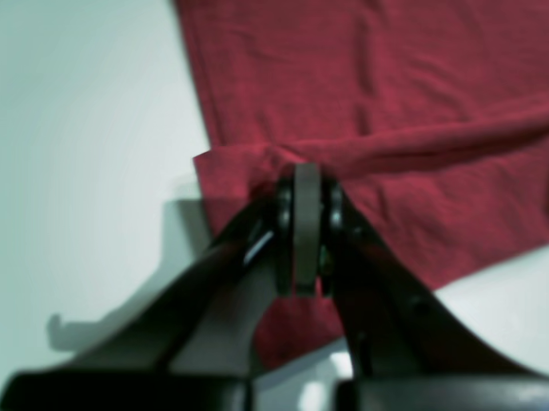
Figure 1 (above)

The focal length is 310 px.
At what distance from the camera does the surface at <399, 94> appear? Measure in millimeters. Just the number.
174
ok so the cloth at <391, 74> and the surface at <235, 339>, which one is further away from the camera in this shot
cloth at <391, 74>
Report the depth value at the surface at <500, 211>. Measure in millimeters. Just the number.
146
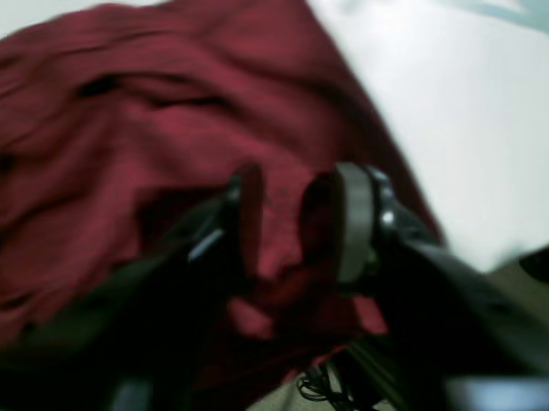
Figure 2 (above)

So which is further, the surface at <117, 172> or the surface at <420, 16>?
surface at <420, 16>
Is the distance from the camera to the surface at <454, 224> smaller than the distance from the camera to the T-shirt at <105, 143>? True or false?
false
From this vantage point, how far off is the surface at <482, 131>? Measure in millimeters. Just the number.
185
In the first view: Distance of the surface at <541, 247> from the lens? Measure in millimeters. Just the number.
141
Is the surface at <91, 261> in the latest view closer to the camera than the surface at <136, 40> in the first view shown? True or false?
true
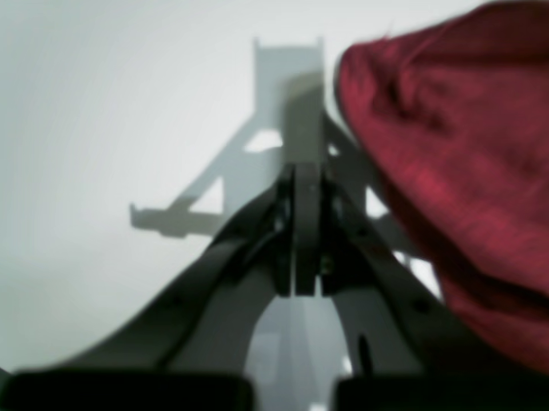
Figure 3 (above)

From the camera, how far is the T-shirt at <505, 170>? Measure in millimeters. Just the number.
136
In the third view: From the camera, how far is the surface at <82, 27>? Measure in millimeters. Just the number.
180
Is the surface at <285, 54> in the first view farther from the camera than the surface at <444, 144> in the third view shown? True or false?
true
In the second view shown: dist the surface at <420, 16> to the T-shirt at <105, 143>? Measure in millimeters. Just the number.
201
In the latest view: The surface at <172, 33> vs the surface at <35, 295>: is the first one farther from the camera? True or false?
false
